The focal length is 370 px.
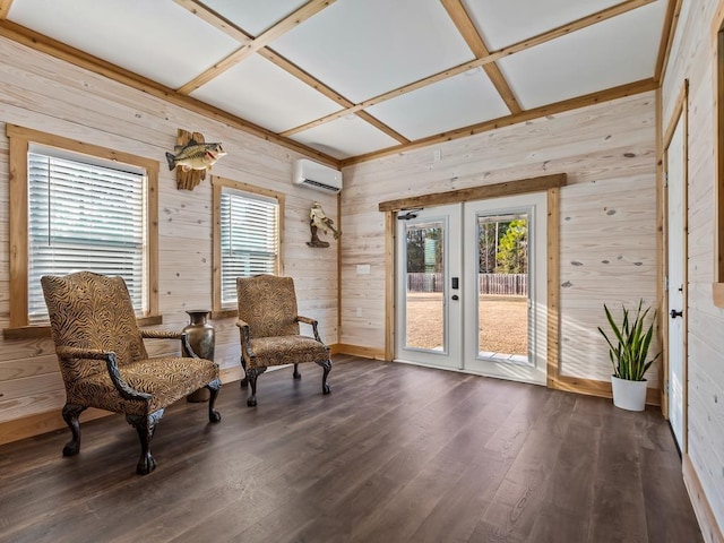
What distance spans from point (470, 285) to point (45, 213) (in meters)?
3.77

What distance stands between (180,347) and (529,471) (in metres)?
2.90

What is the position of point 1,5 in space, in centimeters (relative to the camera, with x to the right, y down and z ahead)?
(-217, -160, 225)

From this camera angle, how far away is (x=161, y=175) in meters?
3.29

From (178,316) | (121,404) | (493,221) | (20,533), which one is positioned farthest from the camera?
(493,221)

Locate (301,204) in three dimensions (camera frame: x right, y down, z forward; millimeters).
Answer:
(-755, -839, 4676)

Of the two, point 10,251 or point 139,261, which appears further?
point 139,261

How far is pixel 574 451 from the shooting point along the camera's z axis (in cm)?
230

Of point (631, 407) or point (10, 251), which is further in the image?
point (631, 407)

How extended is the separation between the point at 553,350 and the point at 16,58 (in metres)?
4.79

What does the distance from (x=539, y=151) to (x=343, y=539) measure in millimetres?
3654

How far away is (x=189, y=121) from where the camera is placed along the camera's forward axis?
349cm

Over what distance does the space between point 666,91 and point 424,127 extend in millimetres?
2072

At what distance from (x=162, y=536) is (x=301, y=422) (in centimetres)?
129

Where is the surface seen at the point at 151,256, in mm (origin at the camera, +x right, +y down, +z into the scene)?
(-1797, -130, 3193)

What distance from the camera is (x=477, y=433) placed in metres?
2.57

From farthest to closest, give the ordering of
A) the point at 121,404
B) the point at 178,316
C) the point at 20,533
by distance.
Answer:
the point at 178,316 > the point at 121,404 > the point at 20,533

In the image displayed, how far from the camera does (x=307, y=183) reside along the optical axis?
4.58 meters

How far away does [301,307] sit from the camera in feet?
15.1

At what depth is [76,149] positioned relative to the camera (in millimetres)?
2764

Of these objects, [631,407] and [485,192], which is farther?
[485,192]

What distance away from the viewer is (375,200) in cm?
489

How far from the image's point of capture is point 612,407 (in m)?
3.05
